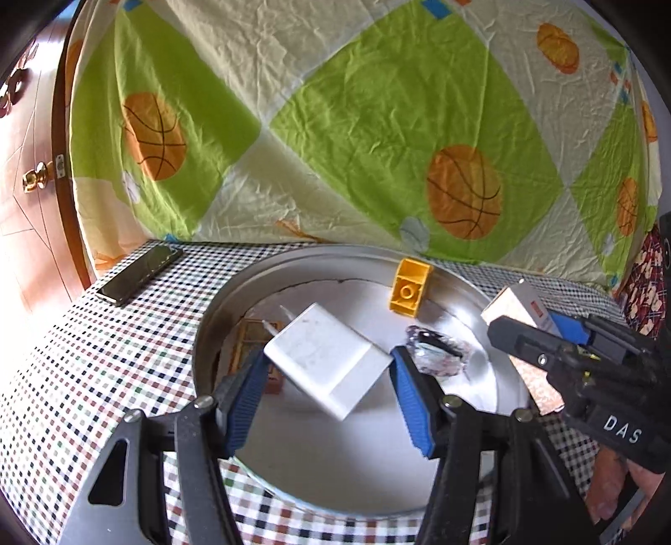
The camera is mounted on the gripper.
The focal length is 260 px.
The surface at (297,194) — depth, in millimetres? The depth is 381mm.
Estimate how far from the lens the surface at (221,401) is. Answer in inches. Roughly 3.0in from the viewpoint.
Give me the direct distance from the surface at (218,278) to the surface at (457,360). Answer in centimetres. That's roughly 30.8cm.
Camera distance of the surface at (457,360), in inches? The depth is 7.7in.
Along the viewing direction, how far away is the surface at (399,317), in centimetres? Depth: 28.1cm.
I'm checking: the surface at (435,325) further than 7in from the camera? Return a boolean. True
